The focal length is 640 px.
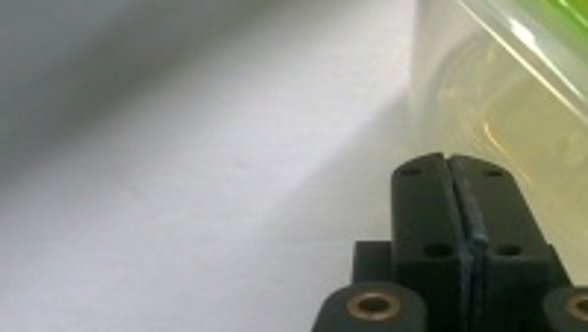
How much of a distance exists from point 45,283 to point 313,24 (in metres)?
0.077

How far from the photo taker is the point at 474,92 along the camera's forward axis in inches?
5.21

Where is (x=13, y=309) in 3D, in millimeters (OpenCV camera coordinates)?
(-46, 25, 115)

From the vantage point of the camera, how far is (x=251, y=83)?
0.140 meters

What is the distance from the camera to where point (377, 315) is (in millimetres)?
74

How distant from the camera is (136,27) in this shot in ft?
0.478

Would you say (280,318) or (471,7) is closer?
(280,318)

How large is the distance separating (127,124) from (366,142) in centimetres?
4.7

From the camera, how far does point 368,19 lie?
149 mm

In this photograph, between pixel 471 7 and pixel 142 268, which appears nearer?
pixel 142 268

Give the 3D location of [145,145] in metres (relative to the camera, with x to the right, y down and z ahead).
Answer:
(-0.028, -0.004, 0.131)

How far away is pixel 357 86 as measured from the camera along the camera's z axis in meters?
0.140

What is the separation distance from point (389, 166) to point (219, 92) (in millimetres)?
38

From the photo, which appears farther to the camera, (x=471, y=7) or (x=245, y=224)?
(x=471, y=7)

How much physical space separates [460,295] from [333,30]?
8.3 cm

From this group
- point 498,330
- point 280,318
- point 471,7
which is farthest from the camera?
point 471,7

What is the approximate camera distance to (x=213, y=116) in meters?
0.135

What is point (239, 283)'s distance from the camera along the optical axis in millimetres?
117

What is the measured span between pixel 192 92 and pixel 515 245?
7.9 centimetres

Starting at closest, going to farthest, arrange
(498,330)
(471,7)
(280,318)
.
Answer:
(498,330)
(280,318)
(471,7)

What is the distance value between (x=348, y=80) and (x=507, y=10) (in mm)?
40

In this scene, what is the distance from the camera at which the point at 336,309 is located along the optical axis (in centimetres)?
7.5

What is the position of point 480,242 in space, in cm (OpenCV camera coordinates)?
(2.6, 1.0, 8.5)
